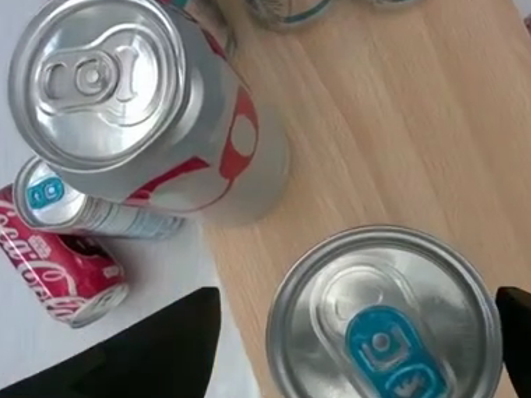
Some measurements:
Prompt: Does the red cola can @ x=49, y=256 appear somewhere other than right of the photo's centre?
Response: Yes

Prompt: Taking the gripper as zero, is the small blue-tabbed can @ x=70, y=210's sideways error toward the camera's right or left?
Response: Left

